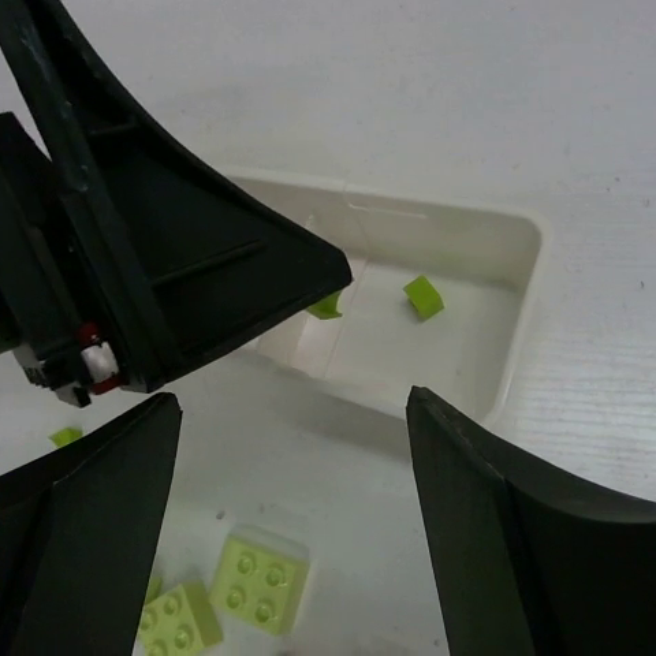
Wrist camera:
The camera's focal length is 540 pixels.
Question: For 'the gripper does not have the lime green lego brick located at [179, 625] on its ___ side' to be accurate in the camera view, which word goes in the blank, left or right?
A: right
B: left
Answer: A

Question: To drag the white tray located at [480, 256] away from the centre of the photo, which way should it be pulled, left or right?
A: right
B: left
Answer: A

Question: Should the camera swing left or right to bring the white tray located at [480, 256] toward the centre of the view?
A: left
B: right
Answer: B

